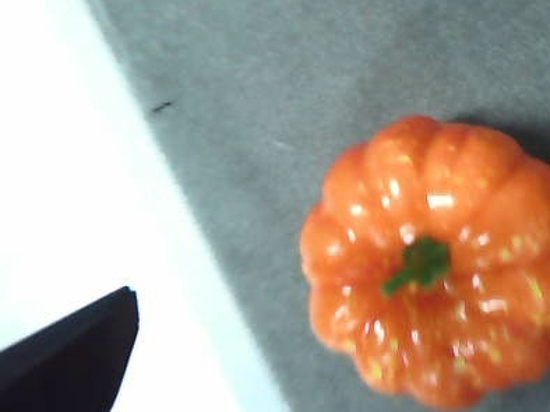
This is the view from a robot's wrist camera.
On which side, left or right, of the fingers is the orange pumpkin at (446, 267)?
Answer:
right
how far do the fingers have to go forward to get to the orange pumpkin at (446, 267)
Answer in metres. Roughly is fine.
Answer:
0.04
